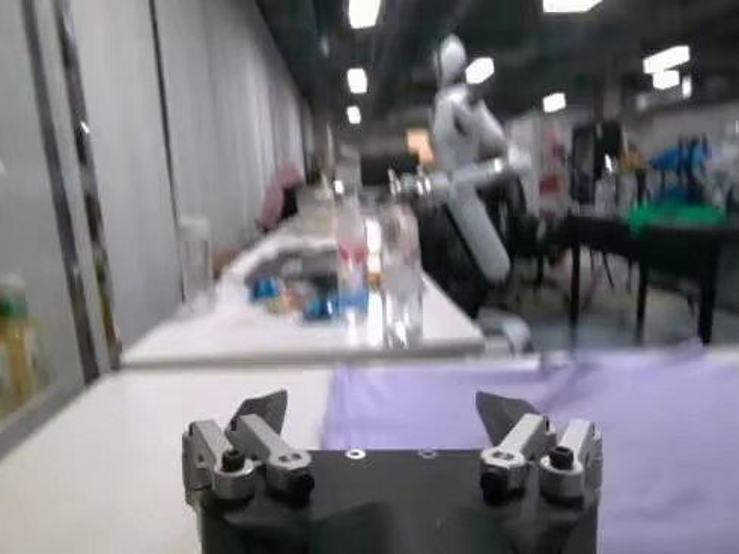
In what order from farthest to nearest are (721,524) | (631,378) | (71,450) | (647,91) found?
(647,91), (631,378), (71,450), (721,524)

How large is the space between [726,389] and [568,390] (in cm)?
14.5

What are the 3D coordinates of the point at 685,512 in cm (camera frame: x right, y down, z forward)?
(21.0, 15.7, 33.3)

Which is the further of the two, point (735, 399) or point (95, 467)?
point (735, 399)

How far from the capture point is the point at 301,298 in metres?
0.812

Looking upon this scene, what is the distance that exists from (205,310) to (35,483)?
417 mm

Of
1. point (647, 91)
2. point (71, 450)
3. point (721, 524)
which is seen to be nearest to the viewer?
point (721, 524)

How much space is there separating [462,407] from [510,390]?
0.187 ft

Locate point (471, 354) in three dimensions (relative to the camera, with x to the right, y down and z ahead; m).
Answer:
(0.121, 0.092, 0.592)

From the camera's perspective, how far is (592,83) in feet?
15.181

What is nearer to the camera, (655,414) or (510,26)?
(655,414)

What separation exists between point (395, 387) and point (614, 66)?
4.978 metres

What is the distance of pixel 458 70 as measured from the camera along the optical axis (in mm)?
2100

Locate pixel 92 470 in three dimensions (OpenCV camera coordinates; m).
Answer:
(-0.230, 0.160, 0.397)

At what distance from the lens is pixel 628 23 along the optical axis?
4.351 metres

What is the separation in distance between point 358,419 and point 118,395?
0.266 metres

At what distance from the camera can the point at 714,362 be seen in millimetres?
524

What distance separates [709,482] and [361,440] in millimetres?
258

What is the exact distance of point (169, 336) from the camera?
668mm

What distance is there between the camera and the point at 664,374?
505 millimetres

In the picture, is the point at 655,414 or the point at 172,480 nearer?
the point at 172,480

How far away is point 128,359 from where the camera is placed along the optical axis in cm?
59.7

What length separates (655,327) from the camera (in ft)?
8.524
